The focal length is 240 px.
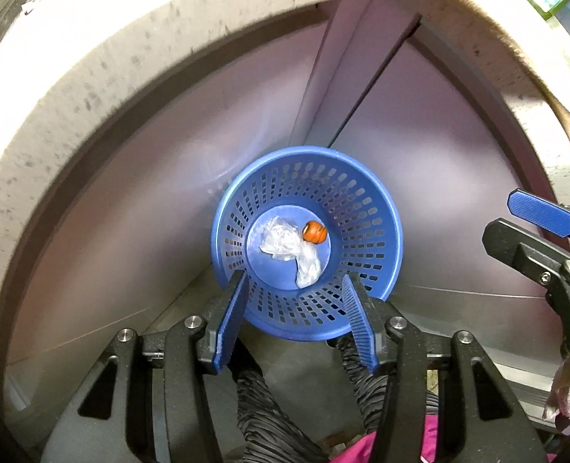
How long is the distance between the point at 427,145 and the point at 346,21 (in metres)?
0.156

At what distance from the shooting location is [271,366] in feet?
2.569

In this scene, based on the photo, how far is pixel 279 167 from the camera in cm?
32.0

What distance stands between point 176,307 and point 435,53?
0.778 m

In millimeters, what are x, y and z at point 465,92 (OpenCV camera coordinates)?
(152, -115, 129)

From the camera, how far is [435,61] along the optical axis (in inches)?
5.09

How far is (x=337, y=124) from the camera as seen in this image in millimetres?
313

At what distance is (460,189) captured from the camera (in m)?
0.213

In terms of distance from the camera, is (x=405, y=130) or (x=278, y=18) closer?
(x=278, y=18)

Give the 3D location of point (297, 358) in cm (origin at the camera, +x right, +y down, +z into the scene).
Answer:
(4.2, 48.0, 79.8)

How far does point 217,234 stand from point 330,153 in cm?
17.9

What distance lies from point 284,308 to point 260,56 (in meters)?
0.341

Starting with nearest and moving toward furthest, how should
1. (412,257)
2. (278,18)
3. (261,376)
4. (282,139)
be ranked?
(278,18) < (282,139) < (412,257) < (261,376)

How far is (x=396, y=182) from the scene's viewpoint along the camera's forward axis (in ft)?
1.002

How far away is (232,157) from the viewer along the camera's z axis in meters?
0.236

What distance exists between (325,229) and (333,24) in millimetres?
418

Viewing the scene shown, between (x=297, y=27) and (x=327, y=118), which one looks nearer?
(x=297, y=27)

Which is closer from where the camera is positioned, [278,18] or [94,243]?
[278,18]

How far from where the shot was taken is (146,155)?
121 mm

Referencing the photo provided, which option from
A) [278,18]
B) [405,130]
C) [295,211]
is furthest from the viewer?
[295,211]

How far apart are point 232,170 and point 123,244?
0.151 m

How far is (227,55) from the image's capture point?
4.00 inches

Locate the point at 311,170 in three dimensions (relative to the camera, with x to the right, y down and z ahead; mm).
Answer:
(40, -92, 345)
